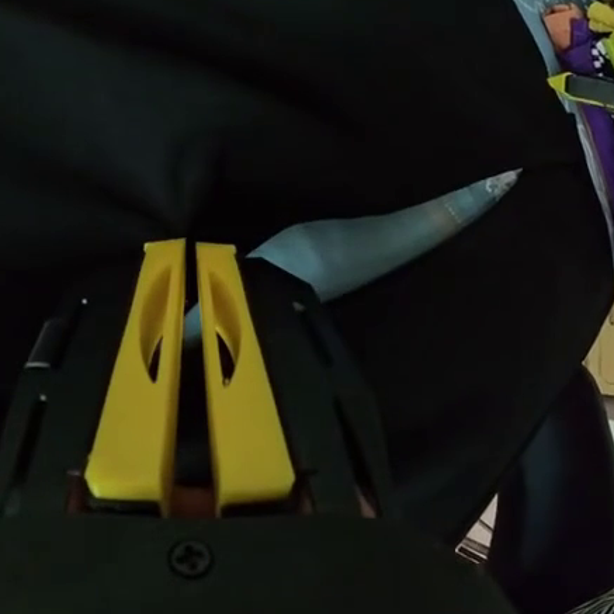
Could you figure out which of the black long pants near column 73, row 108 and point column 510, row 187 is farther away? Point column 510, row 187
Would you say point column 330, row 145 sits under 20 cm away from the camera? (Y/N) N
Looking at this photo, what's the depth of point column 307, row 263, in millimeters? About 280 mm
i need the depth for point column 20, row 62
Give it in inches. About 6.6 in
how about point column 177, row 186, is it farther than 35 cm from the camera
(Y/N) N
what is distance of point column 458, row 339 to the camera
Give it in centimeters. About 36.8 cm
